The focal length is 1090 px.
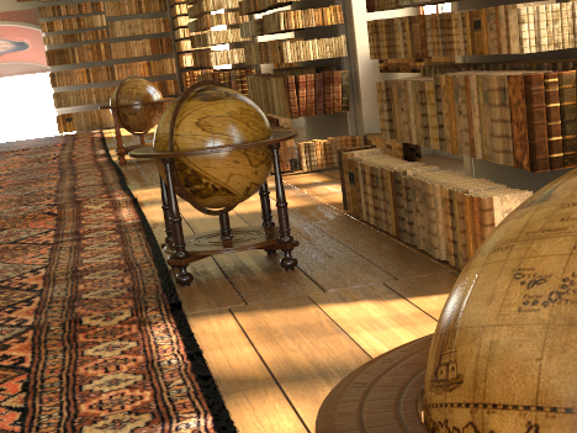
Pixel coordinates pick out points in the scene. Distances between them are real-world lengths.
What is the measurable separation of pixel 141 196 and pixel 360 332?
8.11 metres

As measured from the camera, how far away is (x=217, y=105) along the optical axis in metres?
7.98

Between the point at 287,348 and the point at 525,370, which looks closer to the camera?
the point at 525,370

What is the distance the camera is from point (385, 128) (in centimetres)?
1006

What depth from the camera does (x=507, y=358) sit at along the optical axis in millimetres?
1564

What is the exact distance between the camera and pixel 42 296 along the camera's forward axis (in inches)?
320

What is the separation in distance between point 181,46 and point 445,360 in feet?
92.9

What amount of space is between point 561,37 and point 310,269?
252 cm

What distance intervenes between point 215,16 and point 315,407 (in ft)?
57.9

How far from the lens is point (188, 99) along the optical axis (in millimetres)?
8087

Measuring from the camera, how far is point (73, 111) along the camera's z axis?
3132cm

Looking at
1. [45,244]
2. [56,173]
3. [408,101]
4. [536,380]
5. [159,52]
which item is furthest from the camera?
[159,52]

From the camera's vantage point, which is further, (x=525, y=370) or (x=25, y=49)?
(x=25, y=49)

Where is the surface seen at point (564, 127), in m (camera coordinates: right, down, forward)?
(1.68, -0.54, 6.65)

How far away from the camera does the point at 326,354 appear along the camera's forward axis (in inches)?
227

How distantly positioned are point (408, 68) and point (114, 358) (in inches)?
310

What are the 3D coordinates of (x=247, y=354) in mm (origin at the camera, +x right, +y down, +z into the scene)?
(-226, 757, 5964)

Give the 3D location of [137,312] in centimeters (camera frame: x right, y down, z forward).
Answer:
(-98, 63, 714)

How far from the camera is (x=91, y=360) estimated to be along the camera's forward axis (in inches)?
242

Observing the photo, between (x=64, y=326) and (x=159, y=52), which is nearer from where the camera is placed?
(x=64, y=326)

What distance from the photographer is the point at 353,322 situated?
6.38m

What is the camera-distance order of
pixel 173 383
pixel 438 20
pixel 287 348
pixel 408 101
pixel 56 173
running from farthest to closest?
1. pixel 56 173
2. pixel 408 101
3. pixel 438 20
4. pixel 287 348
5. pixel 173 383

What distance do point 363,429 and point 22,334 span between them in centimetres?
551
